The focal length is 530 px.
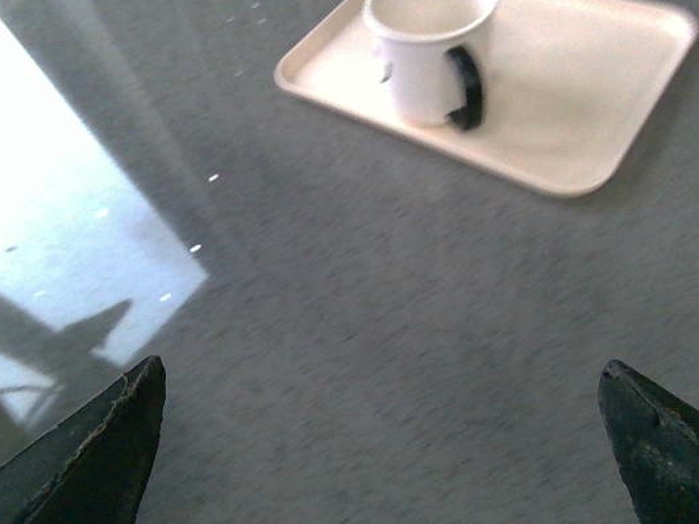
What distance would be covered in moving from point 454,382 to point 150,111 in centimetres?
37.7

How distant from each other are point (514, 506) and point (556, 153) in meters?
0.25

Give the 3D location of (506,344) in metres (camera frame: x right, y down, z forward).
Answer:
(0.093, 0.049, 0.314)

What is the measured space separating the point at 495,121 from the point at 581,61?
99mm

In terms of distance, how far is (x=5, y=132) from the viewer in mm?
507

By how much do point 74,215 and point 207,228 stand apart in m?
0.12

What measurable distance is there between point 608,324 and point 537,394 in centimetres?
6.2

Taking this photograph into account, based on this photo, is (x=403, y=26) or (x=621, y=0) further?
(x=621, y=0)

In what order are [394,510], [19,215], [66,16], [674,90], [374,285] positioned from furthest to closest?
[66,16], [19,215], [674,90], [374,285], [394,510]

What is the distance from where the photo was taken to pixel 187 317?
35.9 cm

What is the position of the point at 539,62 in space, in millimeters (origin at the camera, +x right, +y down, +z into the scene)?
(160, -169, 442)

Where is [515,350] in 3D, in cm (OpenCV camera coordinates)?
(9.8, 5.2, 31.1)

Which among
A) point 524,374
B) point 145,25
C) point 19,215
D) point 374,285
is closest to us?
point 524,374

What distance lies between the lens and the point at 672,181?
0.36m

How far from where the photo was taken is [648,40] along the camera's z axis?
0.43m

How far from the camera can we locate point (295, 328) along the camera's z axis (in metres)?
0.34

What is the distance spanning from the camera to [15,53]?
589mm

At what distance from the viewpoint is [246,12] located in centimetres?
56.2

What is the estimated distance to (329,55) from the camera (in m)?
0.49

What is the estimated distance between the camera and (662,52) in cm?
42.4

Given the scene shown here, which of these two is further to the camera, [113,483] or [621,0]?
[621,0]

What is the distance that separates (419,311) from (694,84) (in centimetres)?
28.3

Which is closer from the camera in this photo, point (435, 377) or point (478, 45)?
point (435, 377)
